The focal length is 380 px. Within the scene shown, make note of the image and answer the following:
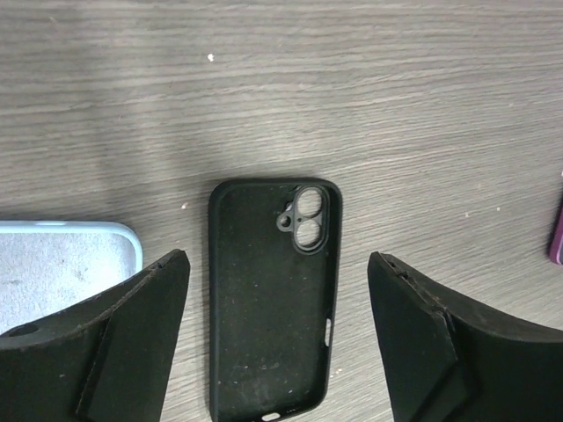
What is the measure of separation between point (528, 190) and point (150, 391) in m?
0.312

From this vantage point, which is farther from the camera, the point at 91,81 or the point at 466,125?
the point at 466,125

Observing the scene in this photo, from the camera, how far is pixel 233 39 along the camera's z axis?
0.184 metres

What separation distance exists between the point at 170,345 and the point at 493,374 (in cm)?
9.6

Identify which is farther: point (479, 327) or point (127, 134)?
point (127, 134)

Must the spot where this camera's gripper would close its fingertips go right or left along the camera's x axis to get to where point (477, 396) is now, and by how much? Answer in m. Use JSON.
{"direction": "right", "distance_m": 0.035}

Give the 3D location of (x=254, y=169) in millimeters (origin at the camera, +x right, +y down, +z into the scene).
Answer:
(-14, -22, 203)

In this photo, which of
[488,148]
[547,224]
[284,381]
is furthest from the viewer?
[547,224]

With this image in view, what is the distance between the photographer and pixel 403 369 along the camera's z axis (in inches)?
4.24

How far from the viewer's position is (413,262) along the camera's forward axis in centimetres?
26.6

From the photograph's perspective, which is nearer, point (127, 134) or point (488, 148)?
point (127, 134)

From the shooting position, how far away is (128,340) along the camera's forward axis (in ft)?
0.298

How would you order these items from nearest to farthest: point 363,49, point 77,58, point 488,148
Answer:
point 77,58 → point 363,49 → point 488,148

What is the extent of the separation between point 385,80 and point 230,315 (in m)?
0.163

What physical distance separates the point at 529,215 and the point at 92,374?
33.8 cm

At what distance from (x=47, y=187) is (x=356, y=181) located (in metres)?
0.161

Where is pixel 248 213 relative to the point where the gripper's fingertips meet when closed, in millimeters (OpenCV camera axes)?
(-18, -17, 55)

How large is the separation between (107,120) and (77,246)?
58 millimetres

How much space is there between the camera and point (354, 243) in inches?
9.48

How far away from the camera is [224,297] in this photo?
0.209m

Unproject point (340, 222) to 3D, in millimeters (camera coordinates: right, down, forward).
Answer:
(35, 7, 221)

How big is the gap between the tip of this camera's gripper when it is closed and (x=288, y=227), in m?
0.067

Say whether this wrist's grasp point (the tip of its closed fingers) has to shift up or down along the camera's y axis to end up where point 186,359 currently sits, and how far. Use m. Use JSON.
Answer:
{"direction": "down", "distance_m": 0.064}

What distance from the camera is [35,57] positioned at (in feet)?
0.507

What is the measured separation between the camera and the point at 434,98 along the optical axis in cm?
24.0

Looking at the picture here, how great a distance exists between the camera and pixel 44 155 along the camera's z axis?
0.536 feet

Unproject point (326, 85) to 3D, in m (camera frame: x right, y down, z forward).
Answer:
(0.025, -0.069, 0.209)
